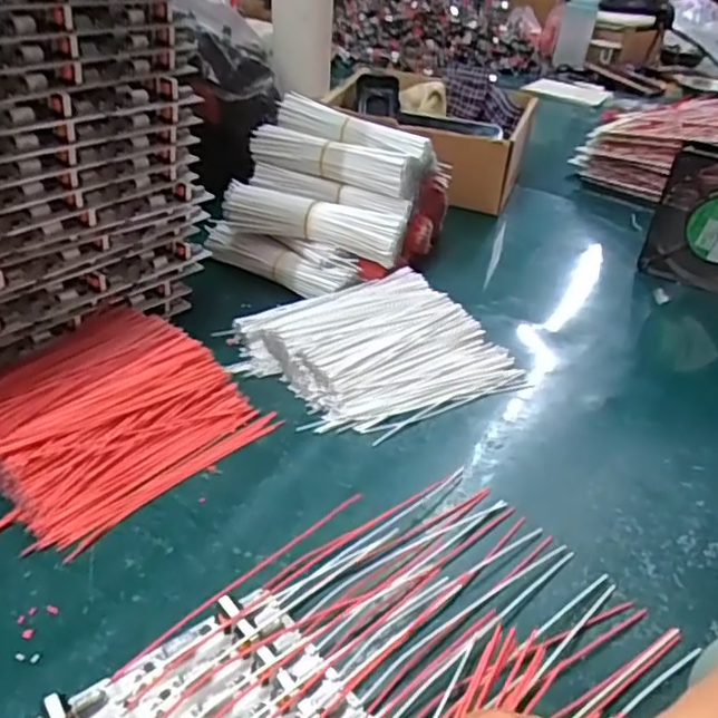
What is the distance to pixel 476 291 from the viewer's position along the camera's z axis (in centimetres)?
58.6

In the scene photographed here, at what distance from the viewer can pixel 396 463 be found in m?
0.409

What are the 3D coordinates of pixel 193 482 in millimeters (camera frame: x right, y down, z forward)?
(-93, 69, 381)

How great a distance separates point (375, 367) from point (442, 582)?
17.2 centimetres

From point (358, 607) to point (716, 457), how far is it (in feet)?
0.860

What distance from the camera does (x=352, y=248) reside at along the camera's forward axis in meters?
0.553

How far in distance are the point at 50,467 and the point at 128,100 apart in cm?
21.9

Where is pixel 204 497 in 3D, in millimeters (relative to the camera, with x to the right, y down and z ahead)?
(-85, 76, 371)

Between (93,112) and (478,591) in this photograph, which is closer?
(478,591)

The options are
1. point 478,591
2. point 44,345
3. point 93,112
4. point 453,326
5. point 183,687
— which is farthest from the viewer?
point 453,326

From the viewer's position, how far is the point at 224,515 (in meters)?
0.362

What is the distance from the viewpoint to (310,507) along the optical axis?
374 mm

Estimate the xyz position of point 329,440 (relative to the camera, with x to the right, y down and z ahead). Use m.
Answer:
(-0.018, 0.051, 0.421)

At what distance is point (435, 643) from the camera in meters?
0.306

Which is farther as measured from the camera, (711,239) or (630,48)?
(630,48)

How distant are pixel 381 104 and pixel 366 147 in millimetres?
272

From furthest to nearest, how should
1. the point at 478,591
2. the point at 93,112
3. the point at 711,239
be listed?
the point at 711,239
the point at 93,112
the point at 478,591

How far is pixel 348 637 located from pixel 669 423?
282 millimetres

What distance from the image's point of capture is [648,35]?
5.170 ft

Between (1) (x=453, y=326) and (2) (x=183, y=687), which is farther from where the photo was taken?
(1) (x=453, y=326)

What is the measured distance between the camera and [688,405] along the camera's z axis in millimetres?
495

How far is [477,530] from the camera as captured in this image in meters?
0.365

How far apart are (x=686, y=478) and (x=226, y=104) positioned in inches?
21.89
